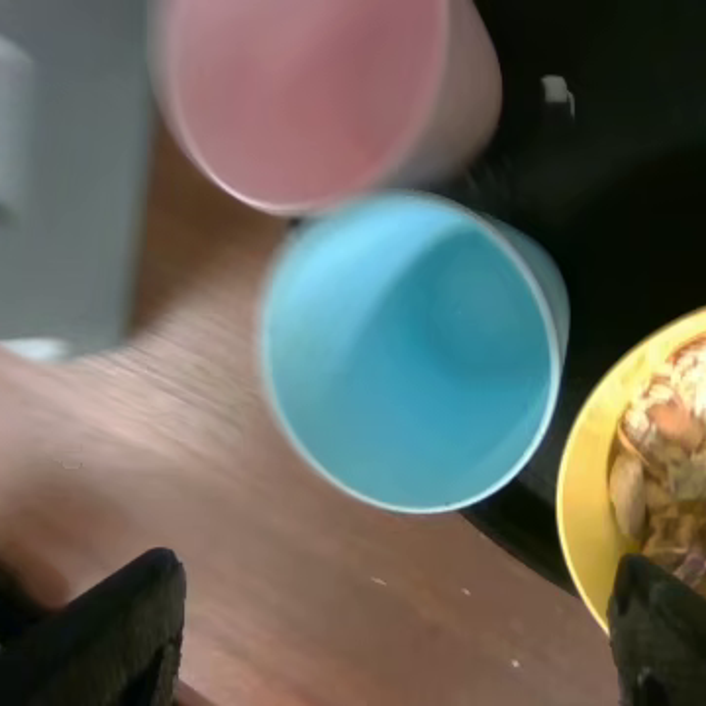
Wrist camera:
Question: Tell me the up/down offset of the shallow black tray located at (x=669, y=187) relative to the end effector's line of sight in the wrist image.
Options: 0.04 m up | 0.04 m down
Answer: 0.04 m up

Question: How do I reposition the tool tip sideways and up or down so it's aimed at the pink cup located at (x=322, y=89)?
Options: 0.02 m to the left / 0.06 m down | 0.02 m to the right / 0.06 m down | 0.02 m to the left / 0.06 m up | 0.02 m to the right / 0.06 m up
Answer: 0.02 m to the left / 0.06 m up

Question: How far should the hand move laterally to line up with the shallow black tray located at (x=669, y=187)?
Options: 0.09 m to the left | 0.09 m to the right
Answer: 0.09 m to the right

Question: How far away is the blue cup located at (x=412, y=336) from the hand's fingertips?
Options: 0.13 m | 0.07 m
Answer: 0.13 m

